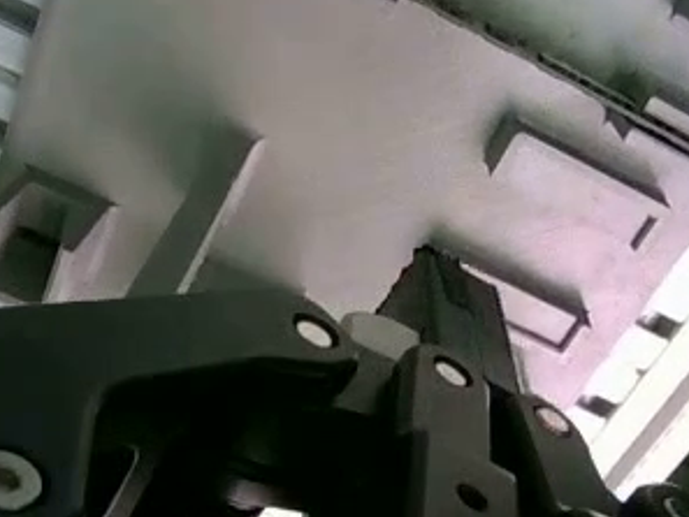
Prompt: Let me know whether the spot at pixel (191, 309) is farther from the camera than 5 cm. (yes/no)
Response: Yes

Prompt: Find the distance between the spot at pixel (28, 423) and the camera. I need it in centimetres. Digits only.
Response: 8.1

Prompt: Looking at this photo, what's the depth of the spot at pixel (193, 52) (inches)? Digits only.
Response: 11.5

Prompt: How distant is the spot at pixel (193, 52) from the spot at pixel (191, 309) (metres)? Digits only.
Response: 0.196

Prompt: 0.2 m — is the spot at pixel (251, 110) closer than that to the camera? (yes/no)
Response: No

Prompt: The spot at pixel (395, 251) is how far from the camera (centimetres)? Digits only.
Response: 31.4

